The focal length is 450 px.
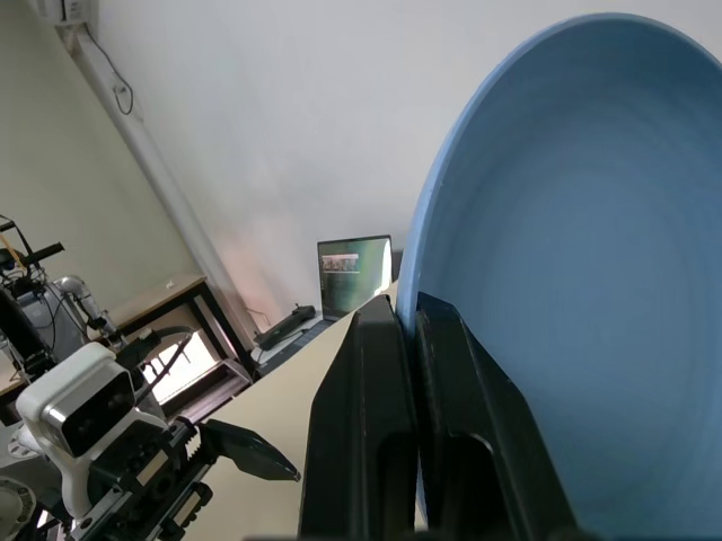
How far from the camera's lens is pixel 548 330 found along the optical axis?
0.13 m

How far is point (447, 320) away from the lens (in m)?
0.08

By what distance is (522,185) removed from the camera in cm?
12.9

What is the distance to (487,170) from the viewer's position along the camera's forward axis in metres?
0.12

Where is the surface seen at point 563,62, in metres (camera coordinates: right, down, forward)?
(0.055, -0.056, 0.117)

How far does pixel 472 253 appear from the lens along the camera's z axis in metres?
0.12

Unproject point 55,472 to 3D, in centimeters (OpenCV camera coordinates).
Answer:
(-17.9, 11.9, 26.4)

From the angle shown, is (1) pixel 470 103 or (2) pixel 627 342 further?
(2) pixel 627 342

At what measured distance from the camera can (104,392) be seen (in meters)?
0.23

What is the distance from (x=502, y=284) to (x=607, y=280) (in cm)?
4.4

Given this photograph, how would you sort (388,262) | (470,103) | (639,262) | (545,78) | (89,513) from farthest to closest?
(388,262), (89,513), (639,262), (545,78), (470,103)

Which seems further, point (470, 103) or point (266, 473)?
point (266, 473)

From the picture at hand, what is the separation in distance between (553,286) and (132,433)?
240 mm

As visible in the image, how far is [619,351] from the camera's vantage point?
5.77 inches

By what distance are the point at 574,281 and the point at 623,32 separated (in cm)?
7.0

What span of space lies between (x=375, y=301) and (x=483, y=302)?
48 millimetres

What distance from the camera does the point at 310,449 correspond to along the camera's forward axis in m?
0.06

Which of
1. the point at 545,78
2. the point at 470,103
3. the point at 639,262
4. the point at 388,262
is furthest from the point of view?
the point at 388,262

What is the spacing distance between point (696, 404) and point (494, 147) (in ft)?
0.39

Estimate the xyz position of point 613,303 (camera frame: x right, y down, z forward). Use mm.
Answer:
(84, 10, 145)

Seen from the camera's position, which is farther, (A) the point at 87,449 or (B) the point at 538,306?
(A) the point at 87,449

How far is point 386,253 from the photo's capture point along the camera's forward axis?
959 mm

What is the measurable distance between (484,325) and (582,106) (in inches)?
2.86
